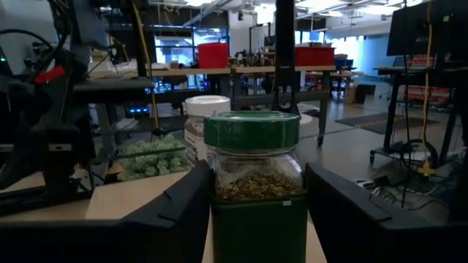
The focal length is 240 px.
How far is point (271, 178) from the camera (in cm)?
9.3
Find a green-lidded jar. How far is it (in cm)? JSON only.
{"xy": [259, 207], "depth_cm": 9.0}
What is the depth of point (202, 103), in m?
0.224
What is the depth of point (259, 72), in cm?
168.5
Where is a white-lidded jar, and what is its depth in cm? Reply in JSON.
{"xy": [203, 105], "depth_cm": 22.3}
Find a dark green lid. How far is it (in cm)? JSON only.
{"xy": [247, 130], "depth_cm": 8.8}
